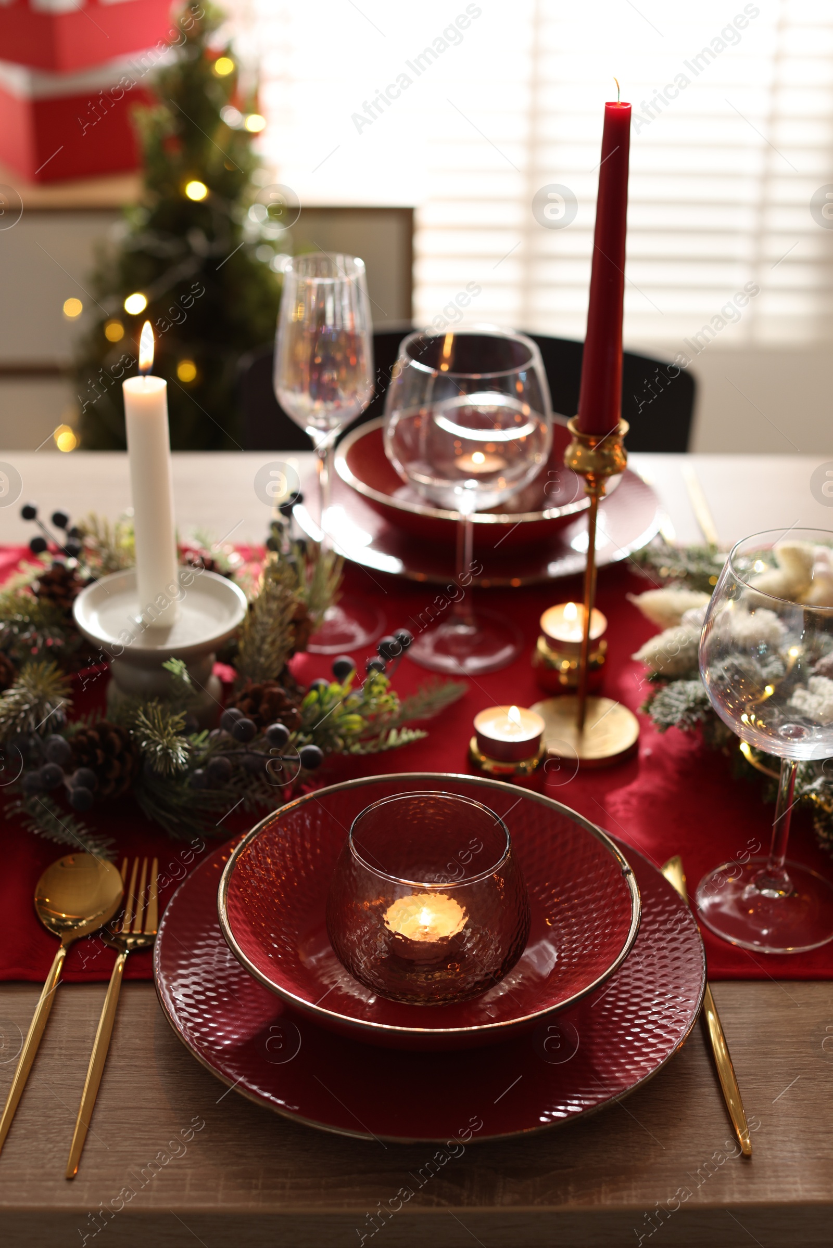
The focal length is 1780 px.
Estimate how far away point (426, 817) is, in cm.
84.2
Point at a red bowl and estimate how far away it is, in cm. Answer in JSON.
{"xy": [345, 1005], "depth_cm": 81.3}
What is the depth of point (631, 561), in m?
1.230
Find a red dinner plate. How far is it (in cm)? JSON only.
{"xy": [431, 1081], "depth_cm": 79.8}
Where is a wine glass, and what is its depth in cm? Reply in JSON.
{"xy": [327, 395], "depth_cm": 117.6}
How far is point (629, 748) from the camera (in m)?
1.032
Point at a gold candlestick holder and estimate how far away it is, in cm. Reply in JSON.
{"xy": [580, 709], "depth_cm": 104.4}
